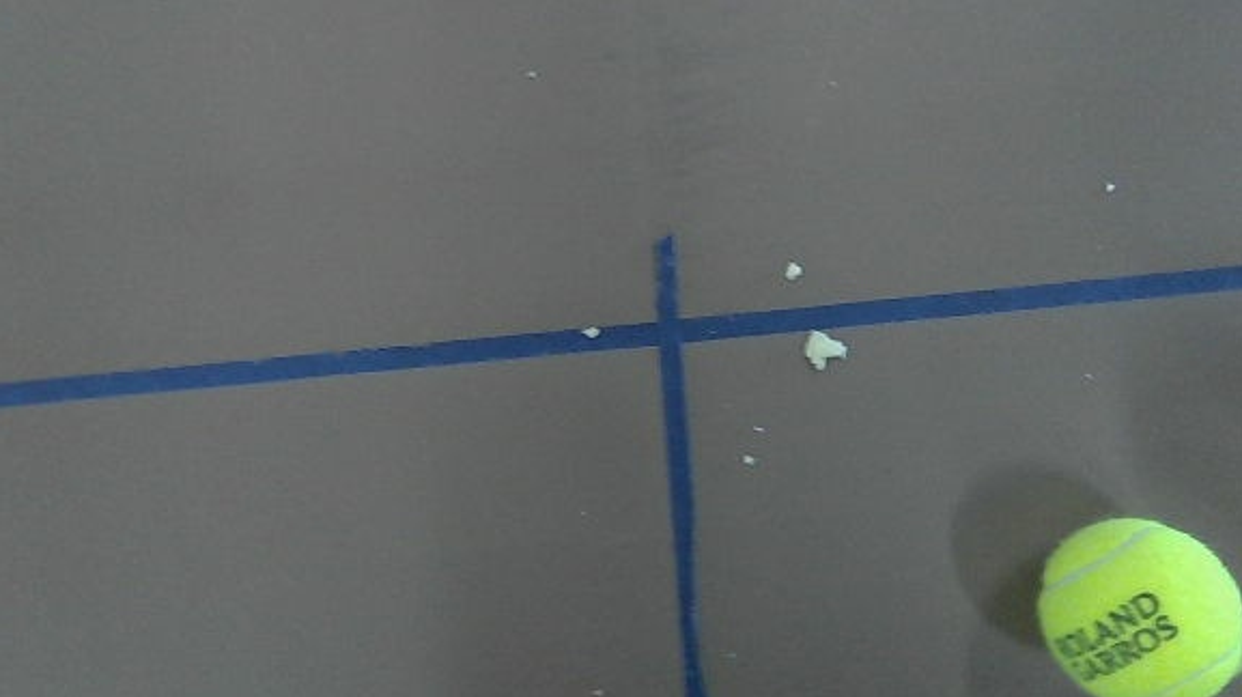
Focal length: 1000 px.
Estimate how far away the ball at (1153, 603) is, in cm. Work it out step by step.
True size: about 6.7 cm
Edge pixels: (1076, 681), (1208, 549)
Size in pixels = sqrt((1208 - 1076)^2 + (681 - 549)^2) = 187 px
Distance from the camera = focal length * true size / size in pixels = 1000 * 6.7 / 187 = 35.8 cm
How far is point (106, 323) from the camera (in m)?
0.40
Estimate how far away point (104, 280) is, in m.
0.40
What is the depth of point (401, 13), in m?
0.41
